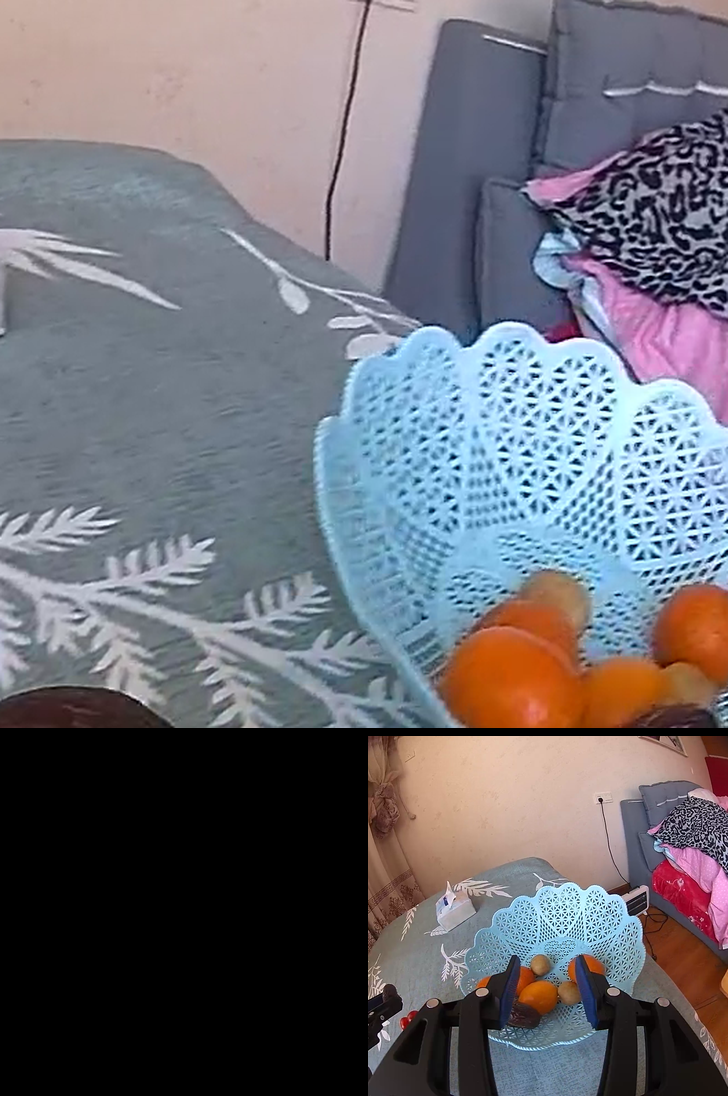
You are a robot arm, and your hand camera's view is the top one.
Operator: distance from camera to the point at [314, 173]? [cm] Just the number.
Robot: 153.4
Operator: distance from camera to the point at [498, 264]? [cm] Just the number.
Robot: 156.7
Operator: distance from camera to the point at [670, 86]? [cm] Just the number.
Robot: 168.1
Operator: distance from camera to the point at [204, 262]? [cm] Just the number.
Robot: 47.8
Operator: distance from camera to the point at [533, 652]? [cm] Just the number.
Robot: 20.9
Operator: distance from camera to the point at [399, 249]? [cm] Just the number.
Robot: 172.6
